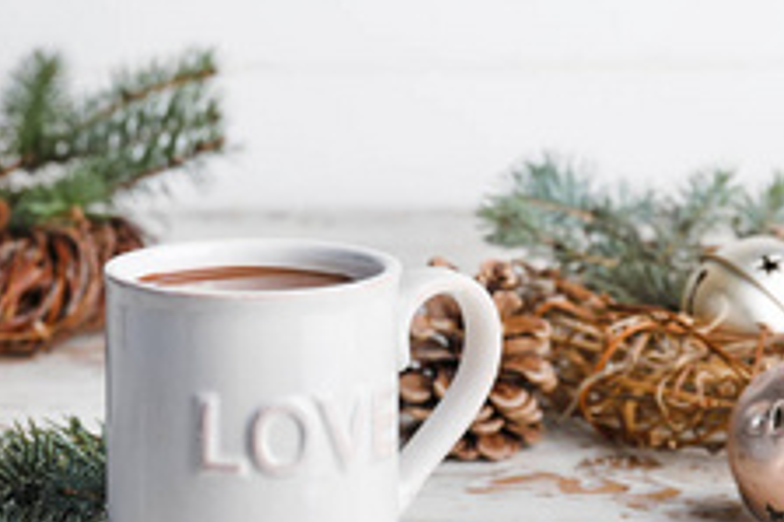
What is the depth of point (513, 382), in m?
0.886
